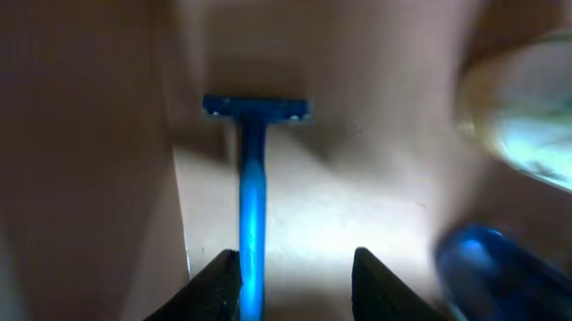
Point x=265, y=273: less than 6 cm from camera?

No

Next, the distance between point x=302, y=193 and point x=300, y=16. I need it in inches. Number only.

2.9

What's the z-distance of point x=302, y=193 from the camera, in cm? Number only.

13.0

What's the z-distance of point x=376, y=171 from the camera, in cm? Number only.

12.8

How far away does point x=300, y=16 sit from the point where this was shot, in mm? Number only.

110

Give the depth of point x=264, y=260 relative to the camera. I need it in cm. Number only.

13.7

